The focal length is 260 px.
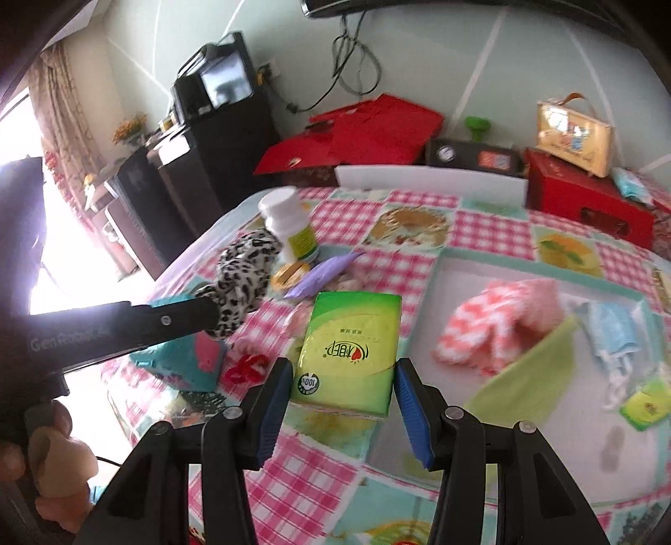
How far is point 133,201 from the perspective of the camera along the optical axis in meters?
0.515

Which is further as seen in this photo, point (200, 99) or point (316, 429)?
point (200, 99)

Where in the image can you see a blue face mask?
(612,330)

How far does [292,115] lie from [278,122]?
0.238 ft

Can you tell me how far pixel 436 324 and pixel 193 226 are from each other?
0.962 m

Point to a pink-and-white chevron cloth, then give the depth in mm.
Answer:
(500, 325), 151 mm

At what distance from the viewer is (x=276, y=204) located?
0.284 meters

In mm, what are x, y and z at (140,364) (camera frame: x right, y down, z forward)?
(-187, 64, 181)

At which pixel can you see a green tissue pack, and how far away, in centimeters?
[349, 343], 11.9 centimeters

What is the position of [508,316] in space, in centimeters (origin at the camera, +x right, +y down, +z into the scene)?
(11.5, 1.4, 14.8)

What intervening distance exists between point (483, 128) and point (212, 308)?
0.719 metres

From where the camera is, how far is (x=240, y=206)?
57.1 centimetres

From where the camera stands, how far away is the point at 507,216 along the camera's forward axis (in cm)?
32.7

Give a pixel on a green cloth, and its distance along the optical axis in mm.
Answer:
(529,377), 153 mm

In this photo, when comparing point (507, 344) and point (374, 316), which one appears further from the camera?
point (507, 344)

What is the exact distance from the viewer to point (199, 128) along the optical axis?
53.5cm

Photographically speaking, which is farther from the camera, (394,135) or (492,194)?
(394,135)

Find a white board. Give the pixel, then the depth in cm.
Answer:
[431, 182], 44.4 cm

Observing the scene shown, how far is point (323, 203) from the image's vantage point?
18.40 inches

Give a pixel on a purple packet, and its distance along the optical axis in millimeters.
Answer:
(322,274), 271 millimeters

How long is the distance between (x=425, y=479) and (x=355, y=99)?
0.891 metres

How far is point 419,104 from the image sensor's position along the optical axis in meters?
0.565

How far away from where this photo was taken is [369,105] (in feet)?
1.738
